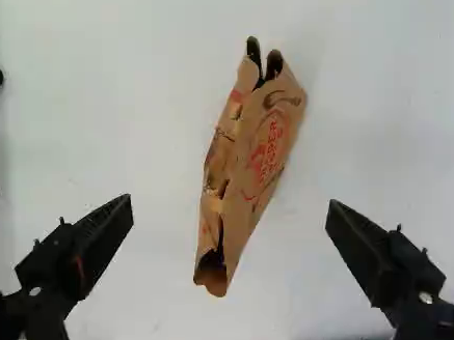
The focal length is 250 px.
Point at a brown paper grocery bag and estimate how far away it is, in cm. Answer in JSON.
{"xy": [261, 117], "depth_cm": 40.4}
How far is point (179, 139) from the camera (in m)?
0.705
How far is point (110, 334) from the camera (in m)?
0.852
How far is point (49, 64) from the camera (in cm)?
71.5
